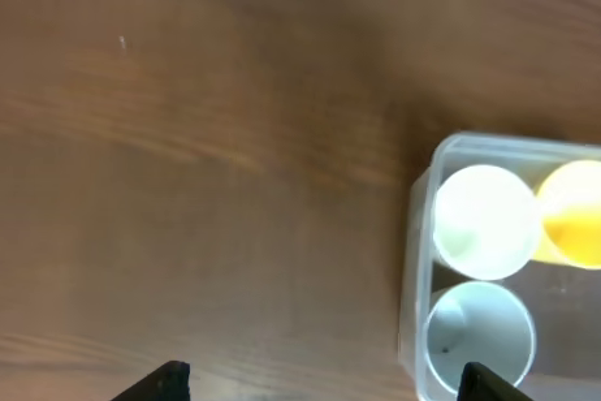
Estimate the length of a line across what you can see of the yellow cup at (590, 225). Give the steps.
Real size ≈ 7.5 cm
Edges: (588, 269), (595, 162)
Size in pixels = √((595 - 588)² + (269 - 162)²) = 107 px
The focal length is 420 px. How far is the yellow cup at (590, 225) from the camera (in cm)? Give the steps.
Depth = focal length · real size / size in pixels = 420 · 7.5 / 107 = 29.4 cm
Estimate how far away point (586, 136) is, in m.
0.391
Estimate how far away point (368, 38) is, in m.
0.385
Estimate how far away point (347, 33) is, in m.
0.384
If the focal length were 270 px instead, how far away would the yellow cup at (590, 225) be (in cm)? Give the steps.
Depth = focal length · real size / size in pixels = 270 · 7.5 / 107 = 18.9 cm
